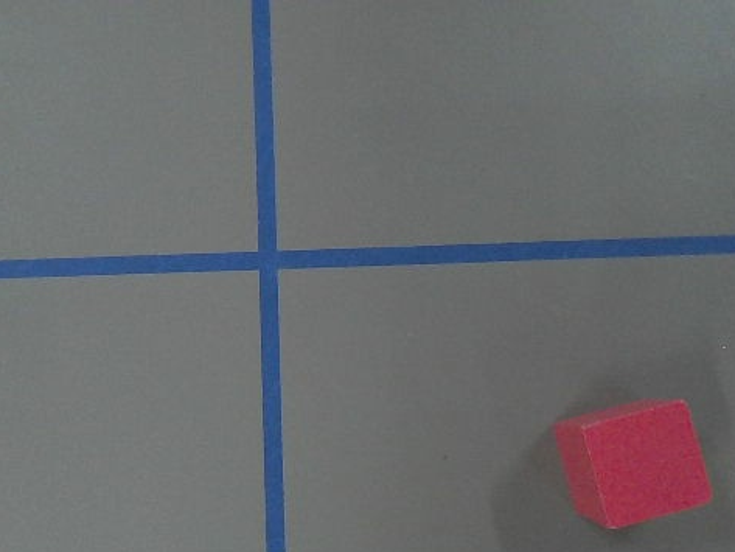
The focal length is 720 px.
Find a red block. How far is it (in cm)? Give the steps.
Pixel: (631, 464)
Endpoints: (566, 480), (700, 446)
Apparent span = sqrt((700 - 566)**2 + (480 - 446)**2) = 138 px
True span ~ 6.7 cm
Distance from the camera = focal length * true span / apparent span = 720 * 6.7 / 138 = 35.0 cm
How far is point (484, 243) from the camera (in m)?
0.390
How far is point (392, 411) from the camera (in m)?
0.388
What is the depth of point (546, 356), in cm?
38.7
